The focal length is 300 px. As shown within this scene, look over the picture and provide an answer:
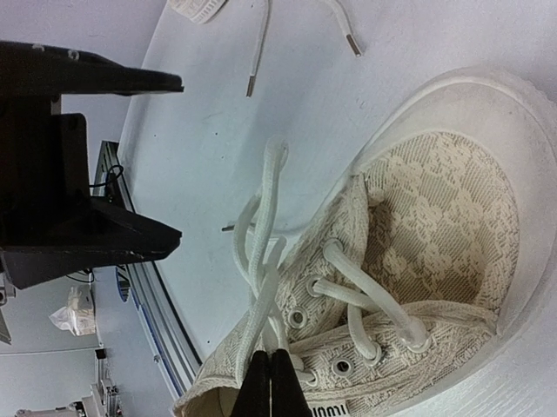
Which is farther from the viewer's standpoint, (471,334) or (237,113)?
(237,113)

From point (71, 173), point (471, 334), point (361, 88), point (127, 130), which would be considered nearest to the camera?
point (471, 334)

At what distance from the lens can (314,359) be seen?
106 mm

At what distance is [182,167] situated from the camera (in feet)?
1.06

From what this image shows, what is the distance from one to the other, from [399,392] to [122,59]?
64.2 centimetres

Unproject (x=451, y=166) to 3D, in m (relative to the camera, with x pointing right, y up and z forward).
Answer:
(0.055, 0.013, 0.080)

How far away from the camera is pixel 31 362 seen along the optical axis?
117.8 centimetres

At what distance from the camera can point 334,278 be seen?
10.8 centimetres

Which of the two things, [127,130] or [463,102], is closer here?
[463,102]

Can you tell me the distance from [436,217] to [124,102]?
2.042 feet

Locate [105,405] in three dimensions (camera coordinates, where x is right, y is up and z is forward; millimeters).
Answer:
(-501, -590, 672)

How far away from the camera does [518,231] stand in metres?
0.06

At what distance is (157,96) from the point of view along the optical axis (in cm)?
41.3

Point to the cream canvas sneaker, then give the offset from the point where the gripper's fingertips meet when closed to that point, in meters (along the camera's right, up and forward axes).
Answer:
(444, 200), offset (0.055, 0.054, -0.006)

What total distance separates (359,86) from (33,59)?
0.16 metres

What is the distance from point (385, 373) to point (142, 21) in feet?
2.07

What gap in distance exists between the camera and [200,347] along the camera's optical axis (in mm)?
284

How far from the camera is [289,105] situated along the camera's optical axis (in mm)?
202
